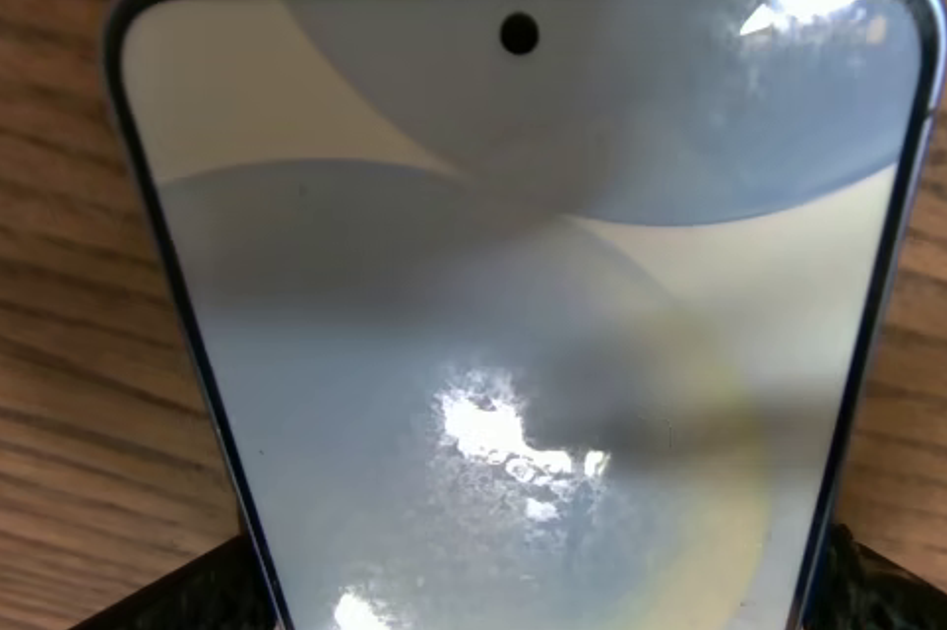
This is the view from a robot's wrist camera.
For a straight-on approach to the phone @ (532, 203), what lateral and vertical repositioning does the gripper need first? 0.001 m left; 0.058 m up
